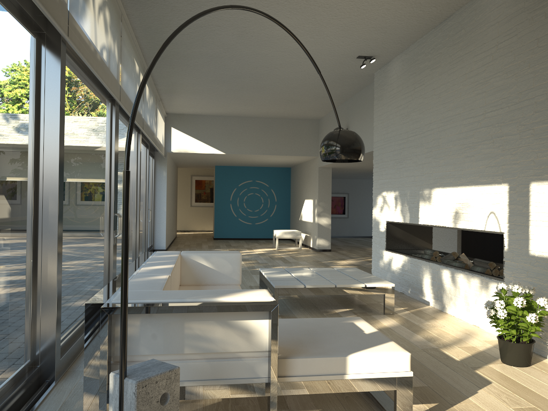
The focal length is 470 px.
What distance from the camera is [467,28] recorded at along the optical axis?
14.9ft

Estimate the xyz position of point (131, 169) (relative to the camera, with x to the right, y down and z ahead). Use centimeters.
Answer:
(-183, -39, 612)

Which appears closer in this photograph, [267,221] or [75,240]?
[75,240]

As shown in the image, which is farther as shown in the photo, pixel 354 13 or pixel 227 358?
pixel 354 13

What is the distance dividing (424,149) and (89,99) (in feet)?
11.7

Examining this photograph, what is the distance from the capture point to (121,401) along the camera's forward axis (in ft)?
5.46

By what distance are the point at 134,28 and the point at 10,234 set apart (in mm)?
3569

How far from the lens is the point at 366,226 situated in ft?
52.0

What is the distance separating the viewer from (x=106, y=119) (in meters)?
4.44

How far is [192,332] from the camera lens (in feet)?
7.13

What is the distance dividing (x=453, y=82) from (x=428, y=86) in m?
0.52

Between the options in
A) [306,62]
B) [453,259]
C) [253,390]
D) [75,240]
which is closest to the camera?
[253,390]

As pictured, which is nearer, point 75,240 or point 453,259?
point 75,240

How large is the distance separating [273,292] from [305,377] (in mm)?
2393

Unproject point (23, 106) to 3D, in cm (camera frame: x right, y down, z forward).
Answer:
(-139, -51, 263)

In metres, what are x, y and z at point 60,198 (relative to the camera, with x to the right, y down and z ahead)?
(-1.30, -0.01, 2.90)

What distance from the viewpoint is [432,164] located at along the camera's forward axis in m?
5.20

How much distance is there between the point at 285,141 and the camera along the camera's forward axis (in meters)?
10.9

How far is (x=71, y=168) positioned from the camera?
10.8ft

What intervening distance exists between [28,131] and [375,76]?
5.35 meters

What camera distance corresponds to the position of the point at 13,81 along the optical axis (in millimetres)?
2491

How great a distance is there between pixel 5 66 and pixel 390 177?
4932 millimetres

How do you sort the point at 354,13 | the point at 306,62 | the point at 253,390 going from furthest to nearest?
the point at 306,62 → the point at 354,13 → the point at 253,390
